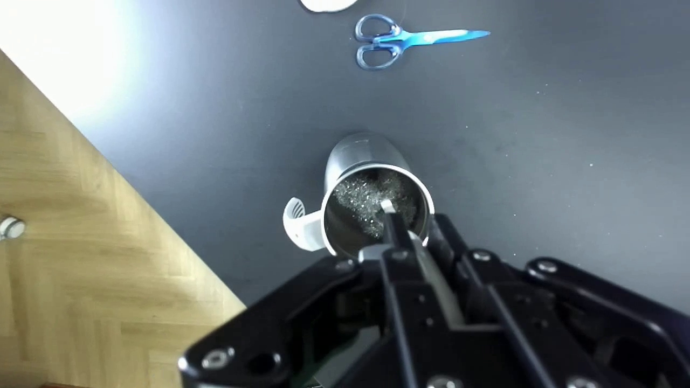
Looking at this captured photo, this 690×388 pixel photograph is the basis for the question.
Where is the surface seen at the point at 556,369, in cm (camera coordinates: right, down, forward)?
(3.9, 3.2, 7.3)

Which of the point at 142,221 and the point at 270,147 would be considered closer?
the point at 270,147

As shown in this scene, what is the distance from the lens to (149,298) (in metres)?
1.386

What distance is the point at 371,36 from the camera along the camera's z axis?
0.477 meters

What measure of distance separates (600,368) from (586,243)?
54.0cm

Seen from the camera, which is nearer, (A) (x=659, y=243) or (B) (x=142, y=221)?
(A) (x=659, y=243)

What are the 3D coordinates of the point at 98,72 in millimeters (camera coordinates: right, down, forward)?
(-308, -154, 492)

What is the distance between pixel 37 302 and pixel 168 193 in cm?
127.1

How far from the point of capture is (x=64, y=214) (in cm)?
131.2

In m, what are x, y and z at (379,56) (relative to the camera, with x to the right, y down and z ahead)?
(0.039, -0.170, 0.484)

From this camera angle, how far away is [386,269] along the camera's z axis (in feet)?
0.394

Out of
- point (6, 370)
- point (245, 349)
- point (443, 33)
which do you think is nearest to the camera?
point (245, 349)

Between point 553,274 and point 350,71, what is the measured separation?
417 millimetres

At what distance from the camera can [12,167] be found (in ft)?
4.174

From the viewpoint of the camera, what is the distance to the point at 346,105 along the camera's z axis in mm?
499

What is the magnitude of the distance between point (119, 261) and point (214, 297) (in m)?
0.341

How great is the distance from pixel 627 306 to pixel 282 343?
3.46 inches

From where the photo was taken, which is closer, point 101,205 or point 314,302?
point 314,302

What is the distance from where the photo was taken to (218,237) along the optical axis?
540 mm

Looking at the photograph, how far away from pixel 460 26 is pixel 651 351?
1.497 ft

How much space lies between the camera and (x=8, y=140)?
1.251m

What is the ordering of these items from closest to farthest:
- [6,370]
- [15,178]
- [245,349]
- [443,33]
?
[245,349]
[443,33]
[15,178]
[6,370]

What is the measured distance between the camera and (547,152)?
51.2cm
